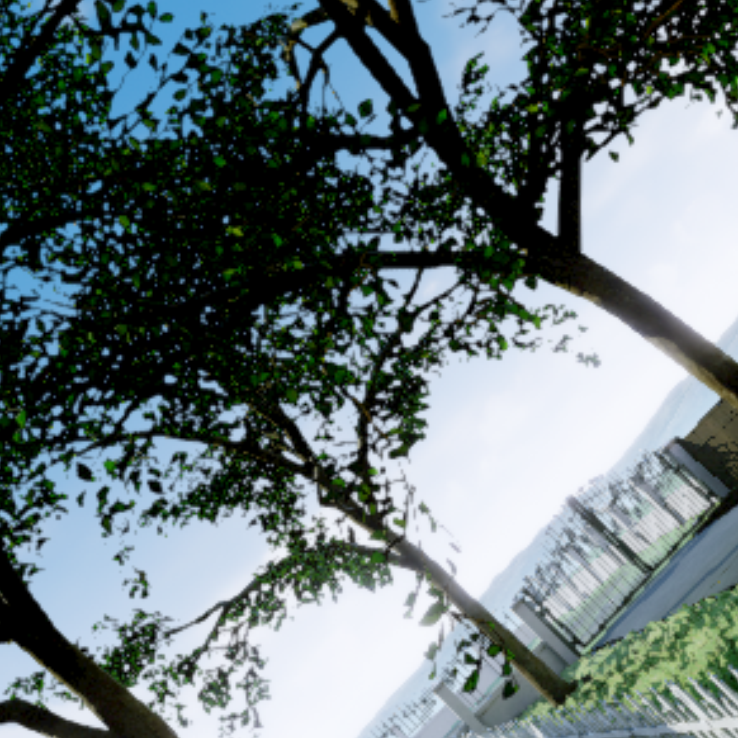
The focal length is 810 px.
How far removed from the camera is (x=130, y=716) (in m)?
6.42

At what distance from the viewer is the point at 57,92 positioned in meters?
13.0

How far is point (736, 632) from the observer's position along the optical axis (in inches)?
413

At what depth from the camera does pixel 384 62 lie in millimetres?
7277

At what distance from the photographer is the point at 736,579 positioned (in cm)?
1427

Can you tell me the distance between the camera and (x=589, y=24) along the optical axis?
16.0 ft

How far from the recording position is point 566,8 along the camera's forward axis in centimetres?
483

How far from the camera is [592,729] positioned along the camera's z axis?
29.9 ft
